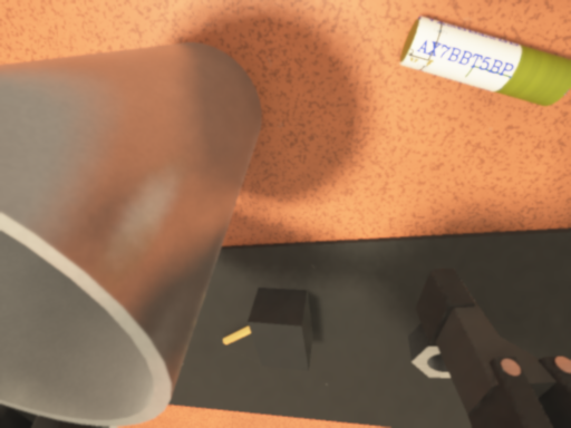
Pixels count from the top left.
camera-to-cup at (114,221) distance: 4.3 centimeters
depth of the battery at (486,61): 9.7 centimeters
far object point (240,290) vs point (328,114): point (240,290)
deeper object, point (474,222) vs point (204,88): point (474,222)
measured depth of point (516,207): 13.9 centimeters
